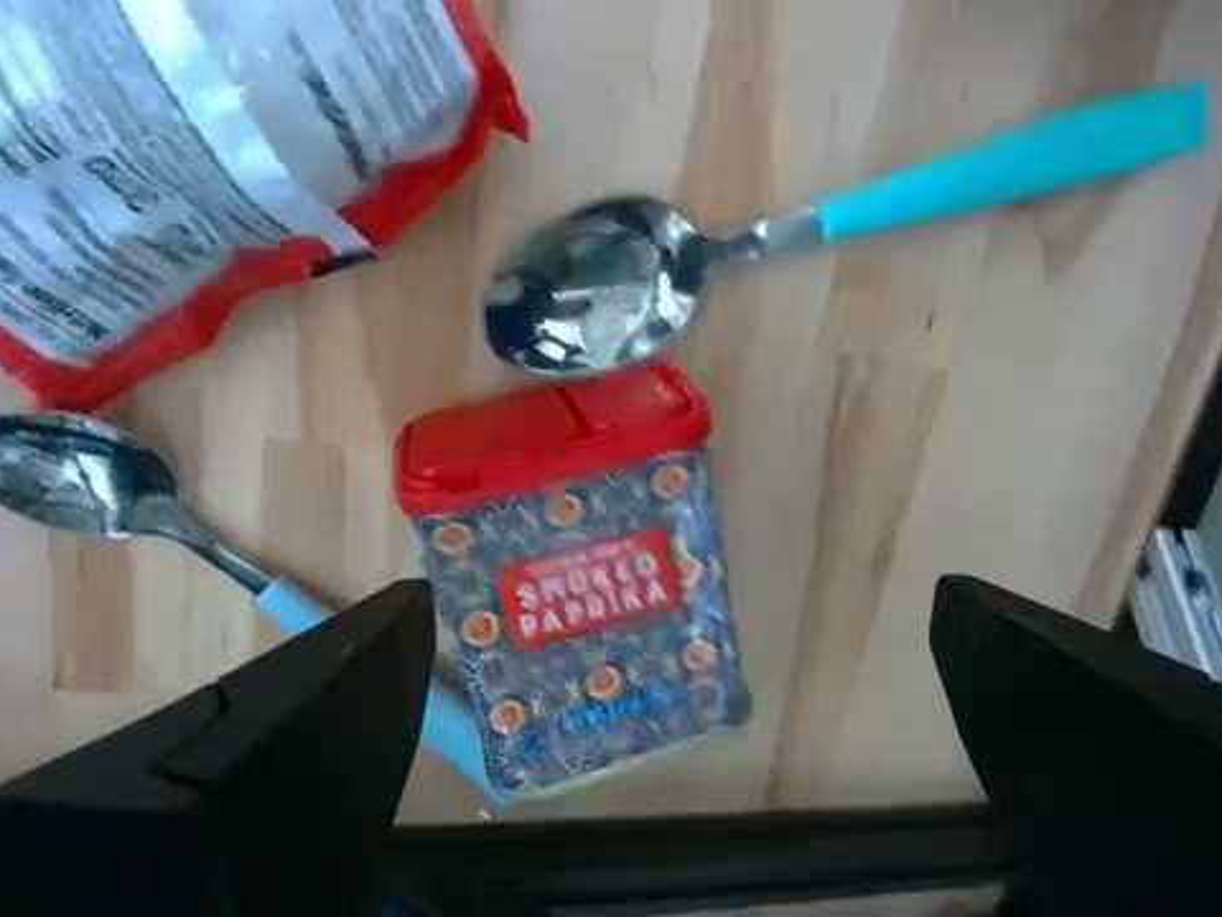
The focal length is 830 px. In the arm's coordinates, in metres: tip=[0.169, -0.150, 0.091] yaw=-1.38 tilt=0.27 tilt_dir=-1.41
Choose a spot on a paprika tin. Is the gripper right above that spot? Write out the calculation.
Paprika tin: at (579, 584)
Spot straight below the gripper: (587, 467)
Gap right in the image: about -0.003 m
Gap up in the image: about -0.025 m
Image right, in the arm's axes = (cos(yaw), sin(yaw)) = (cos(-1.38), sin(-1.38)) = (0.190, -0.982)
Image up, in the arm's axes = (-sin(yaw), cos(yaw)) = (0.982, 0.190)
Move = gap right * image right + gap up * image up = -0.003 * (0.190, -0.982) + (-0.025) * (0.982, 0.190) = (-0.025, -0.002) m
New position = tip + move = (0.169, -0.150) + (-0.025, -0.002) = (0.144, -0.152) m
Length of the move = sqrt((-0.025)^2 + (-0.002)^2) = 0.025 m
Lined up (within 0.02 m)? 0.025 >= 0.02, so no
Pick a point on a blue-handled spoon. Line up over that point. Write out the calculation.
Blue-handled spoon: at (810, 217)
Spot straight below the gripper: (587, 467)
Gap right in the image: about 0.064 m
Gap up in the image: about 0.043 m
Image right, in the arm's axes = (cos(yaw), sin(yaw)) = (cos(-1.38), sin(-1.38)) = (0.190, -0.982)
Image up, in the arm's axes = (-sin(yaw), cos(yaw)) = (0.982, 0.190)
Move = gap right * image right + gap up * image up = 0.064 * (0.190, -0.982) + 0.043 * (0.982, 0.190) = (0.054, -0.055) m
New position = tip + move = (0.169, -0.150) + (0.054, -0.055) = (0.223, -0.205) m
Length of the move = sqrt(0.054^2 + (-0.055)^2) = 0.077 m
Already lined up (within 0.02 m)? 0.077 >= 0.02, so no
